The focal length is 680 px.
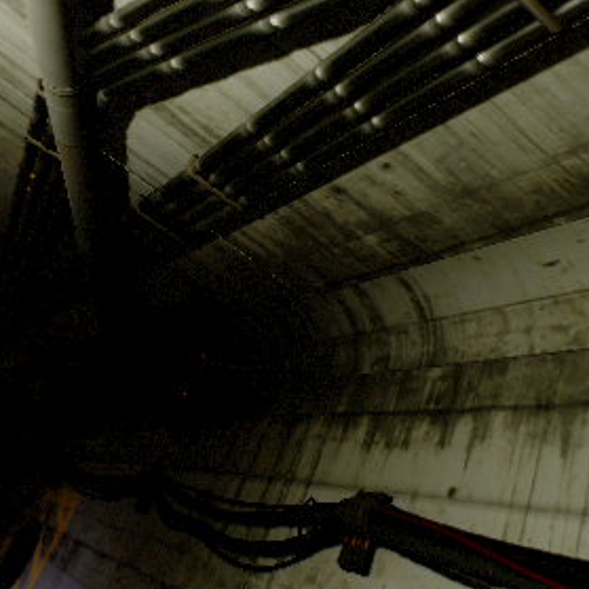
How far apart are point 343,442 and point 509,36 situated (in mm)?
2747

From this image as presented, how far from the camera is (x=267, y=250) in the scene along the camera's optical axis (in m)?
4.50

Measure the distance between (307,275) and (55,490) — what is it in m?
5.57

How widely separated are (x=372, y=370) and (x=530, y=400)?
1.30 meters

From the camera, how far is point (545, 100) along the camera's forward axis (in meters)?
2.57

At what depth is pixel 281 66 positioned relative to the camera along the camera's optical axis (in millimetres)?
2938

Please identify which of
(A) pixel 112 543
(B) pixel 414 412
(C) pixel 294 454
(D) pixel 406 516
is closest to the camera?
(D) pixel 406 516

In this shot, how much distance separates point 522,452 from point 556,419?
0.21m

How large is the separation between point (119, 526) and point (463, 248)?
4.35 m

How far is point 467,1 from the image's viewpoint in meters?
2.19

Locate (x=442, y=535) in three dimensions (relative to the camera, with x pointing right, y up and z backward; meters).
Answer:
(0.64, -1.04, -3.20)

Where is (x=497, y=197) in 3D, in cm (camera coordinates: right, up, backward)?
(93, 47, -317)

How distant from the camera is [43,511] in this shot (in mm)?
8432

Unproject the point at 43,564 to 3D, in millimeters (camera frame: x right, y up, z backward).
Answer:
(-2665, -2784, -7363)

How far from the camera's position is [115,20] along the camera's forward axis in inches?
113

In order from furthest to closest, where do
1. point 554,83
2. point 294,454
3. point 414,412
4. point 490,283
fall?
point 294,454 > point 414,412 > point 490,283 > point 554,83

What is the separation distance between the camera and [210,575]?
4687 millimetres

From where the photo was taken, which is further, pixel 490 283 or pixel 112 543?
pixel 112 543

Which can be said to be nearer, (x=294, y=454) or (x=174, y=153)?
(x=174, y=153)

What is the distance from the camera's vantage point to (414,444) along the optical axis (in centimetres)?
380

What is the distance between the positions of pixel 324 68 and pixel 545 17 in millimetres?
899

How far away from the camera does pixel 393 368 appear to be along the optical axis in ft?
14.1

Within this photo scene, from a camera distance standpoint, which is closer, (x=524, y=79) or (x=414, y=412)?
(x=524, y=79)
